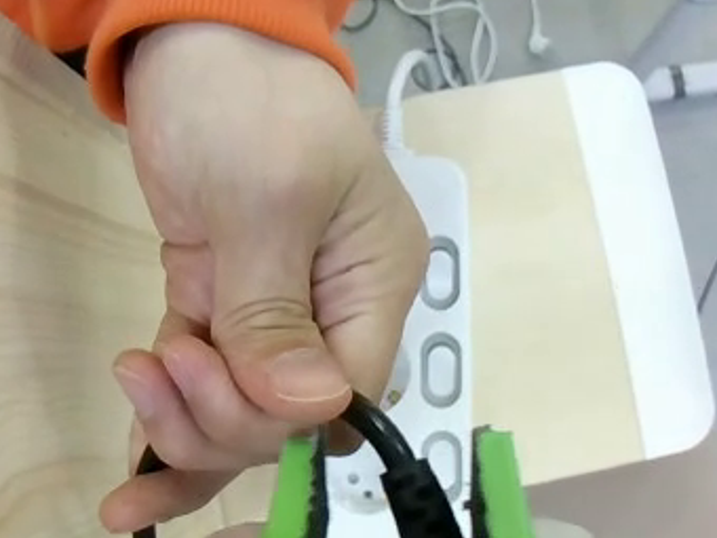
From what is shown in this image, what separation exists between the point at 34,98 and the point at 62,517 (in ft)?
0.44

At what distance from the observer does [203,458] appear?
7.14 inches

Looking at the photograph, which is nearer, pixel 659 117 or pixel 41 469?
pixel 41 469

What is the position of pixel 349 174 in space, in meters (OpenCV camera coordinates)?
(-0.002, -0.022, 0.178)

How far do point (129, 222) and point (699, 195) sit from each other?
1.25 meters

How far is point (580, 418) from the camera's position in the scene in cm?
35.3

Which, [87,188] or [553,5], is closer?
[87,188]

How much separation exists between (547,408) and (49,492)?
238mm

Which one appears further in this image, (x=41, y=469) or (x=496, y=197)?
(x=496, y=197)

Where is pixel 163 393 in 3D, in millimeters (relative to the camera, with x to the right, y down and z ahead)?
(-46, 29, 174)

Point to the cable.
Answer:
(412, 511)

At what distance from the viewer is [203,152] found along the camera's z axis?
0.16 m

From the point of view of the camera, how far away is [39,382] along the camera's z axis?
20.7 cm

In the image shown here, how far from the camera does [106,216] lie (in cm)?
28.8

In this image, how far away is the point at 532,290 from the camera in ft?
1.19

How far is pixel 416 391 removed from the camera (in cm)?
32.2

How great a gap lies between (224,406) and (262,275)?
0.03 metres

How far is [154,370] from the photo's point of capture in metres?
0.17
